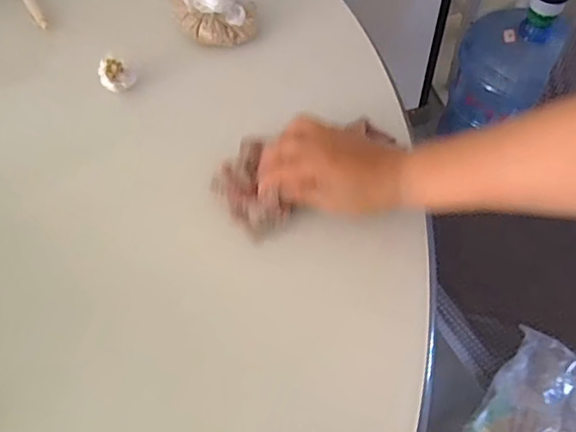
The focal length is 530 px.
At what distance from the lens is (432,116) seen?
1350mm

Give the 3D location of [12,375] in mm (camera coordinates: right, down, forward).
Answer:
(-240, 139, 466)

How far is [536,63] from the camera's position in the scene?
38.07 inches

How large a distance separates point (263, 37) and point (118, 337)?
36.0 cm

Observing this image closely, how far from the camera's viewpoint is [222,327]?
0.53m

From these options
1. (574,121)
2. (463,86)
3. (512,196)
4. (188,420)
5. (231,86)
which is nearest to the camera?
(574,121)

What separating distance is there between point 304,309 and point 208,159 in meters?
0.19

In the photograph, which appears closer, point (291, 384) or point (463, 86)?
point (291, 384)

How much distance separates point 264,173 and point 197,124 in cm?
14.0

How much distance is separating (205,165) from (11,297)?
0.735ft

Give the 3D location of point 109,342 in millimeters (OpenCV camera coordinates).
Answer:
(-168, 119, 500)

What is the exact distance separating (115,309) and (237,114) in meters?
0.23

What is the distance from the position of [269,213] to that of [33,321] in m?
0.25

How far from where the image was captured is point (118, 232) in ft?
1.79

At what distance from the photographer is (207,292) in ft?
1.76

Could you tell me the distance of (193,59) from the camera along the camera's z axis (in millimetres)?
585

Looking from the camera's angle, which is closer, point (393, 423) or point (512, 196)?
point (512, 196)

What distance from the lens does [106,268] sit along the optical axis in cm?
53.2

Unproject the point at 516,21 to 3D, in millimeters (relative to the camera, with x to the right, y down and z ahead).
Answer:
(460, -392, 1046)

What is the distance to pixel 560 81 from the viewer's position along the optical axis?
2.494 ft

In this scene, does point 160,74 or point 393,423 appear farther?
point 160,74

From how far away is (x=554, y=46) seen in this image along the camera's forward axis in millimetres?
969

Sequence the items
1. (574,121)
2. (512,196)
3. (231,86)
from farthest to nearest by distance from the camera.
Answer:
1. (231,86)
2. (512,196)
3. (574,121)
